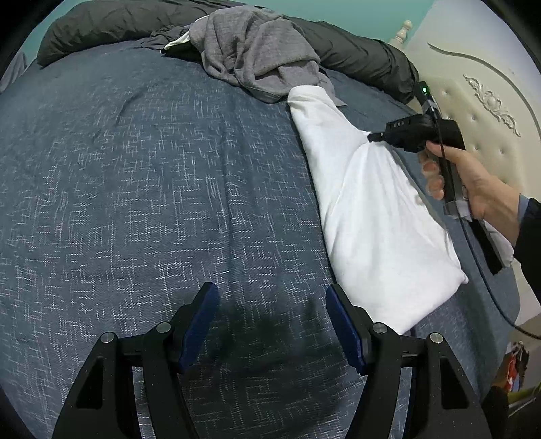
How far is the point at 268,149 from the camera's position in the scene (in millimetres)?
201

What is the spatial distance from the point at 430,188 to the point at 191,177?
229 millimetres

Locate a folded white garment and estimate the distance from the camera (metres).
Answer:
(378, 229), 0.167 metres

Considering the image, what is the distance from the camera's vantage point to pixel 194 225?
13.5 cm

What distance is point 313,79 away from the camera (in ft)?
1.014

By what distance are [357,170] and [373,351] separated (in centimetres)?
18.1

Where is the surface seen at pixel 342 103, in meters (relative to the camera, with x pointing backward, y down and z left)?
(-0.386, -0.285, -0.160)

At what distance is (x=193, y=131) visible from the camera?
17.8 cm

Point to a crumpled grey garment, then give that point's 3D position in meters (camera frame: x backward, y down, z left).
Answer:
(257, 57), at (-0.247, -0.273, 0.021)

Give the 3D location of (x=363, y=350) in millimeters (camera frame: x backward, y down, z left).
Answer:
(-63, 44, -34)

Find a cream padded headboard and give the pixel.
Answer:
[480, 95]

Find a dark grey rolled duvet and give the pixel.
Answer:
(355, 57)

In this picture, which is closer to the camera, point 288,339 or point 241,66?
point 288,339

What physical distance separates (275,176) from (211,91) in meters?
0.172

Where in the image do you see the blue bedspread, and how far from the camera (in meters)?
[135,185], 0.130 meters

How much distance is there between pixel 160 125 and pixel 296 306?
0.670ft

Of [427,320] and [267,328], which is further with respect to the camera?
[427,320]

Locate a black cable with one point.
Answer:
(480, 270)

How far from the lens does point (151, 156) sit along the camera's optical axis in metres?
0.147

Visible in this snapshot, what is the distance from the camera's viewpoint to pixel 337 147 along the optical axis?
0.206 meters

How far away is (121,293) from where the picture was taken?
0.099 meters

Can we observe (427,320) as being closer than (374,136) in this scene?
Yes

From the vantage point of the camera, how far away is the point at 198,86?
0.232 metres
